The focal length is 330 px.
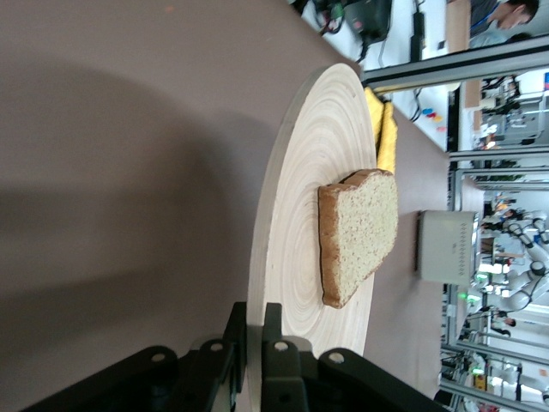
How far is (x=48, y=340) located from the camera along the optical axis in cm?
22.8

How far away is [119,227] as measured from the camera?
269 mm

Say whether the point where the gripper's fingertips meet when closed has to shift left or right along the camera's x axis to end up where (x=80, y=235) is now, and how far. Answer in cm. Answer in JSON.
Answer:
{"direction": "left", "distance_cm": 13.5}

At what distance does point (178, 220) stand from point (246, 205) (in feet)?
0.332

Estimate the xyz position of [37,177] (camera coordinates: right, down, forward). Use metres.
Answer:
(-0.161, -0.022, 0.221)

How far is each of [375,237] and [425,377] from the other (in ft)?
4.391

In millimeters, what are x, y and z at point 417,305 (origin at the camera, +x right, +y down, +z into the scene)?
(512, 352, 1210)

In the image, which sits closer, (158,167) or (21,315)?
(21,315)

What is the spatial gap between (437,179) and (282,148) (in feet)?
4.843

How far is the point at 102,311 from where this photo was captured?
259 mm

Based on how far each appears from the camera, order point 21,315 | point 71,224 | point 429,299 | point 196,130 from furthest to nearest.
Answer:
point 429,299, point 196,130, point 71,224, point 21,315

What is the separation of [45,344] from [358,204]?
0.259m

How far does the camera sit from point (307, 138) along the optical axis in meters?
0.231

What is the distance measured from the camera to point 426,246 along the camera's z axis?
1138 mm

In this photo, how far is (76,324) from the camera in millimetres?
243

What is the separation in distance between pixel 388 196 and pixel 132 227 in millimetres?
252

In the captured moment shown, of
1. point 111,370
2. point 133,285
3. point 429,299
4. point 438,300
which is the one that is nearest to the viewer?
point 111,370

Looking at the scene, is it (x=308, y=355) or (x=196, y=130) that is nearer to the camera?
(x=308, y=355)

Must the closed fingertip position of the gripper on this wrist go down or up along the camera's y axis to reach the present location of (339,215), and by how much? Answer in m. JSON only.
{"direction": "up", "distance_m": 0.058}

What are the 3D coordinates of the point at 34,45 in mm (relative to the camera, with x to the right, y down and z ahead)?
(-160, -108, 218)

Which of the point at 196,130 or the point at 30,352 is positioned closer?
the point at 30,352

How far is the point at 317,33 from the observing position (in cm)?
53.3

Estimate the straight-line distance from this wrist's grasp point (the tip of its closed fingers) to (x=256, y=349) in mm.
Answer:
25

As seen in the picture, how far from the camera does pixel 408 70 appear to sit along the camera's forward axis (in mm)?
637

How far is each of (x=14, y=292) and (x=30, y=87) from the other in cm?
13.4

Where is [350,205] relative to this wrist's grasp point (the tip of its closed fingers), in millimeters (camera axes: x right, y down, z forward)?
(72, -66, 117)

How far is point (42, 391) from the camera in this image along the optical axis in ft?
0.741
